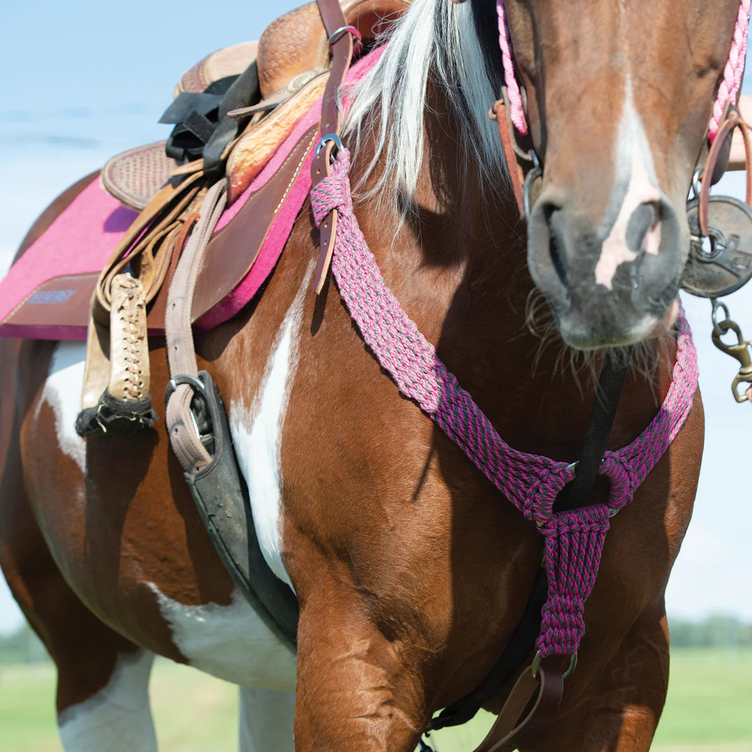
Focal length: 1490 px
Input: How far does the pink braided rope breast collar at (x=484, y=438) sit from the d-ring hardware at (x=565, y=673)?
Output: 1.0 ft
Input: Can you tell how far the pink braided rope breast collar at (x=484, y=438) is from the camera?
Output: 5.5 ft
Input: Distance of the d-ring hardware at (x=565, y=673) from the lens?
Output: 5.7 ft
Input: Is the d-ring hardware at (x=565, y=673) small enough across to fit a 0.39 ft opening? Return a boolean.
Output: True
